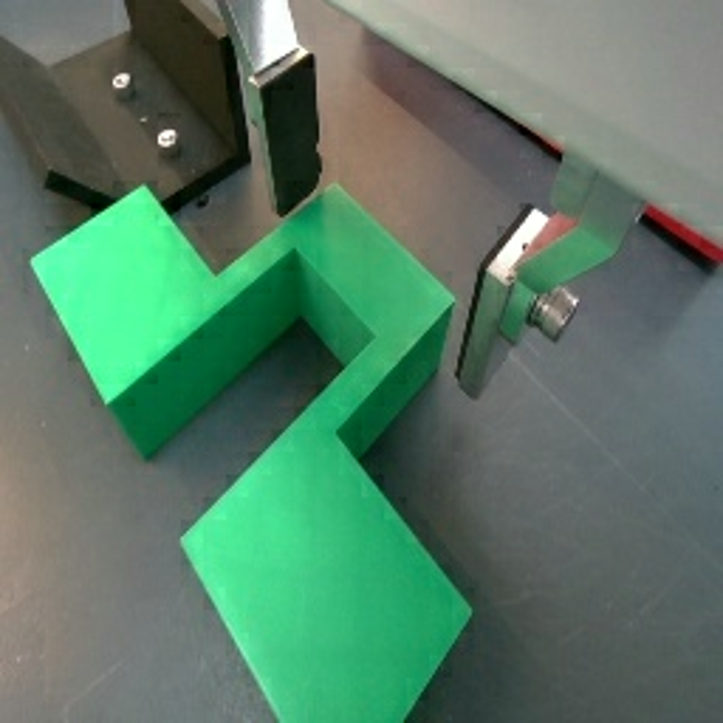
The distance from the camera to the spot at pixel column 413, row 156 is 22.6 centimetres.
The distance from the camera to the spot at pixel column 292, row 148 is 16.3 centimetres.
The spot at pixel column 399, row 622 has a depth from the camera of 10.4 centimetres.
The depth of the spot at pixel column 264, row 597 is 10.6 centimetres.
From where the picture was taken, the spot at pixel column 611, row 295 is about 18.8 centimetres away.
